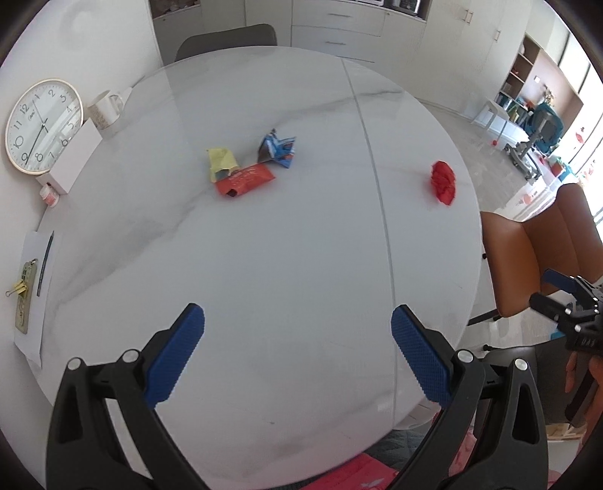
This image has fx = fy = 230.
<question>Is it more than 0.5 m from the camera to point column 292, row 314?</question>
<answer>No.</answer>
